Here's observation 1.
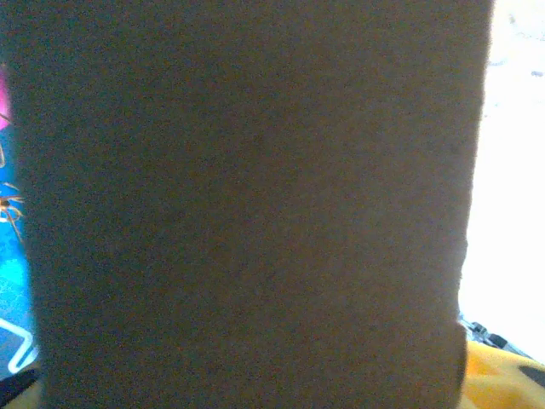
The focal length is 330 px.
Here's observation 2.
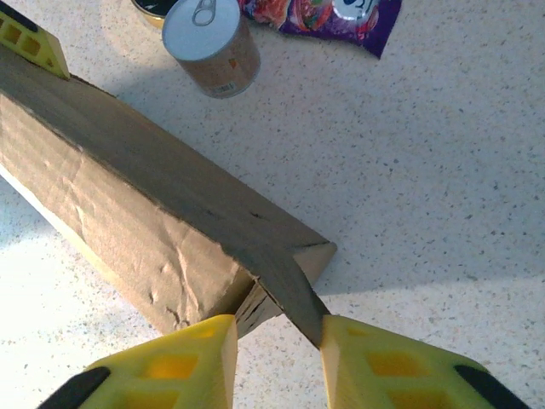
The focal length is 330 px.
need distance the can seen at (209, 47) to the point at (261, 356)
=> The distance is about 26.3 cm.
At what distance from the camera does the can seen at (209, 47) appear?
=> The camera is 28.4 cm from the can seen at (209, 47).
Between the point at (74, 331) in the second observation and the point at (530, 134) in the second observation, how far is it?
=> Around 43.8 cm, point to point.
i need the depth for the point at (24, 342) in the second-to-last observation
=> 78.9 cm from the camera.
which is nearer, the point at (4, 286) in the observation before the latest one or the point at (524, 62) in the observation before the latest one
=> That's the point at (524, 62) in the observation before the latest one.
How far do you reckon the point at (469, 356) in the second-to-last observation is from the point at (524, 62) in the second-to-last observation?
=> 5.9 cm or so.
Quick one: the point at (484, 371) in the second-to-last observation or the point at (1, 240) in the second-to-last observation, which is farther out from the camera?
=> My answer is the point at (1, 240) in the second-to-last observation.
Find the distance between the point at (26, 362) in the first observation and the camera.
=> It's roughly 79.6 cm from the lens.
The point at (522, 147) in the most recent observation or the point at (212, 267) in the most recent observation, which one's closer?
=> The point at (212, 267) in the most recent observation, it seems.
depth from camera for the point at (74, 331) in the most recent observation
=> 31.7 cm or so.
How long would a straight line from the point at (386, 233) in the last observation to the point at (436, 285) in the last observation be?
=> Somewhere around 5.4 cm.
